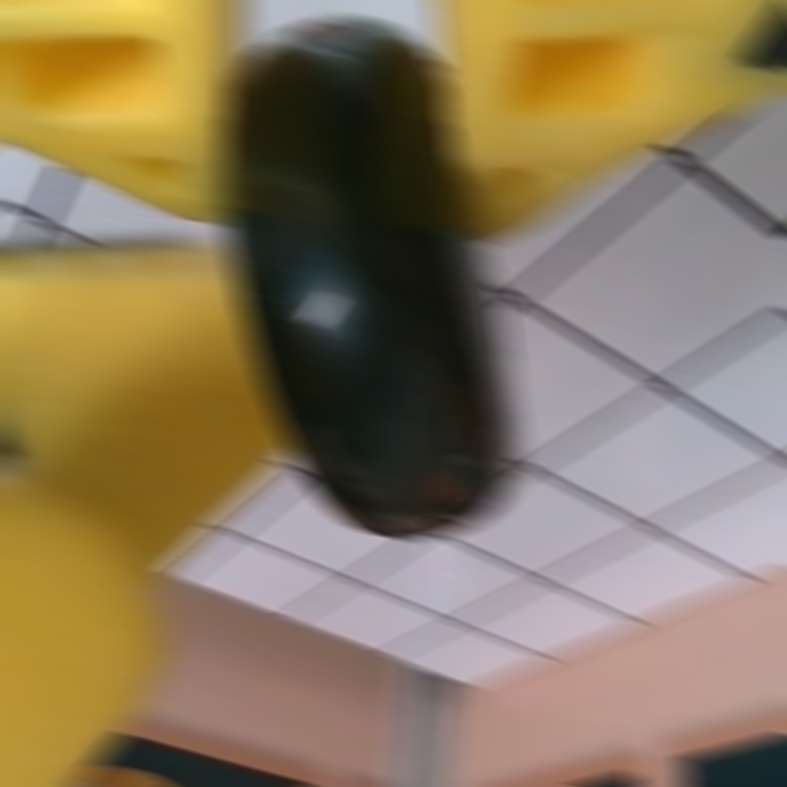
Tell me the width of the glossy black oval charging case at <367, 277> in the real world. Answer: My estimate is 2.0 centimetres.
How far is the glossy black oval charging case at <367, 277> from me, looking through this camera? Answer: About 7.0 centimetres.
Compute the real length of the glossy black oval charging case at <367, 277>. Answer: About 4.5 centimetres, I think.
